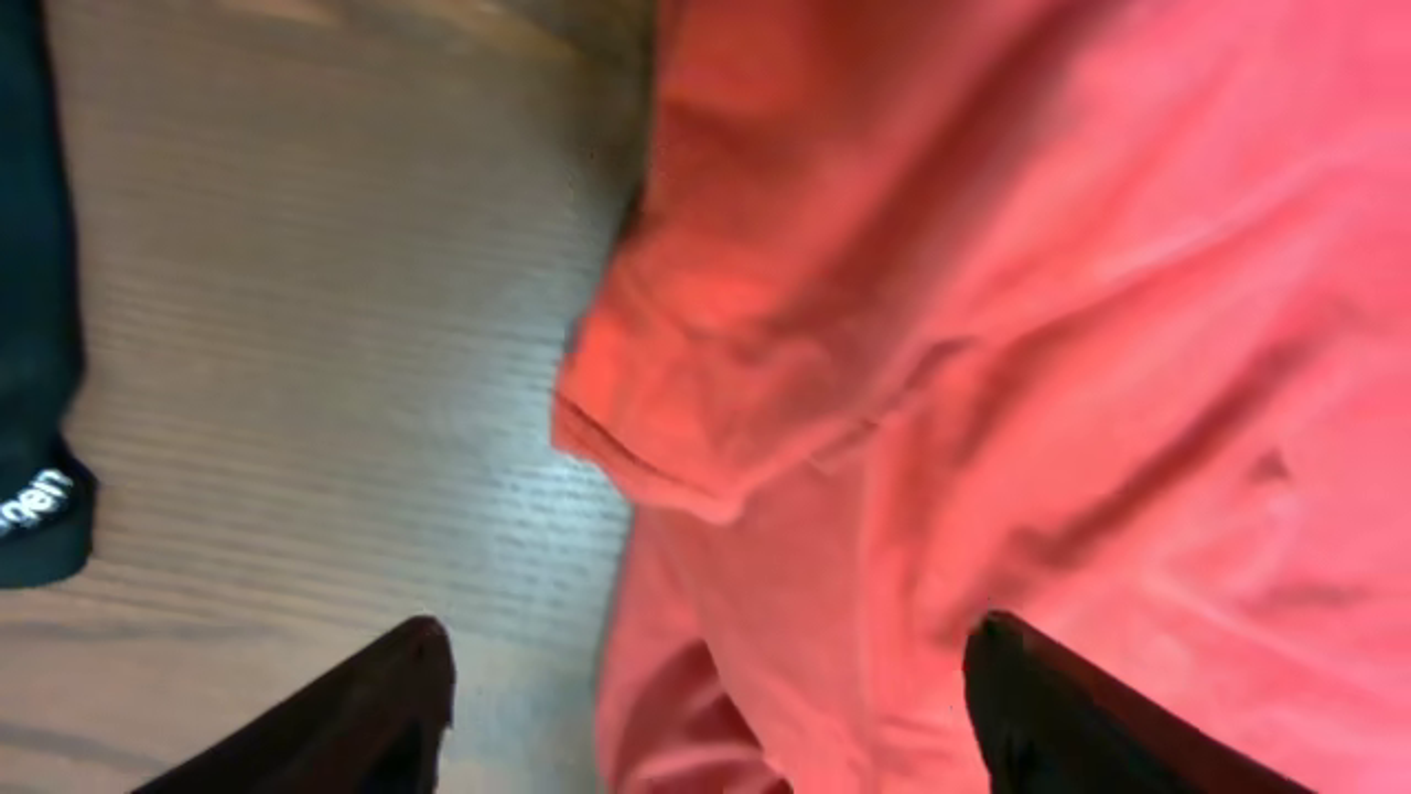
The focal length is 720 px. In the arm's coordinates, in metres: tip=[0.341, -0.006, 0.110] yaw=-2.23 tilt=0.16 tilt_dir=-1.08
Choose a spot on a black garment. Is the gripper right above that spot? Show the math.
Black garment: pixel (47, 484)
Going straight down, the gripper lands at: (681, 397)
Gap right in the image ≈ -0.180 m
Gap up in the image ≈ -0.023 m
Image right, in the arm's axes = (cos(yaw), sin(yaw)) = (cos(-2.23), sin(-2.23)) = (-0.612, -0.790)
Image up, in the arm's axes = (-sin(yaw), cos(yaw)) = (0.790, -0.612)
Move = gap right × image right + gap up × image up = -0.180 × (-0.612, -0.790) + (-0.023) × (0.790, -0.612) = (0.092, 0.156) m
Target = tip + move = (0.341, -0.006) + (0.092, 0.156) = (0.433, 0.150) m
Distance to move = √(0.092² + 0.156²) = 0.181 m
Lined up (within 0.02 m)? 0.181 ≥ 0.02, so no
